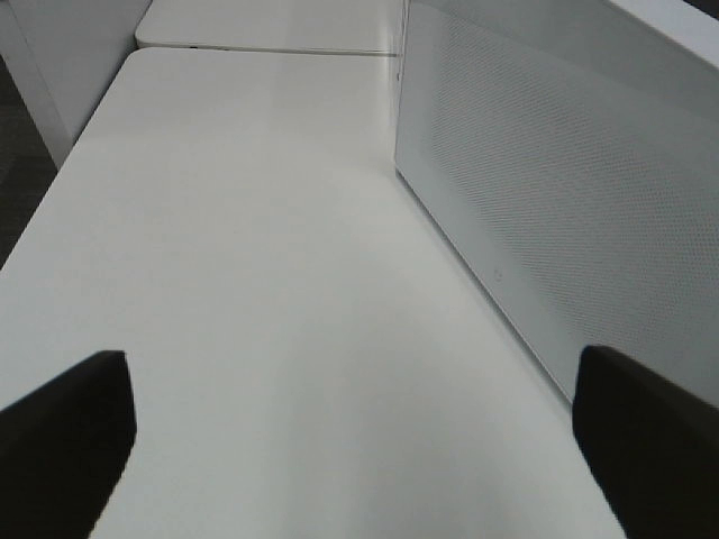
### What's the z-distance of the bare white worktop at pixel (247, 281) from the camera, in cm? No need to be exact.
46

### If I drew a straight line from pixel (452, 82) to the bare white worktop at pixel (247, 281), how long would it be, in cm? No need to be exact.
23

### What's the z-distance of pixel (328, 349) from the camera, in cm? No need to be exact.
42

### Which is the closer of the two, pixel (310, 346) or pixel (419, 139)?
pixel (310, 346)

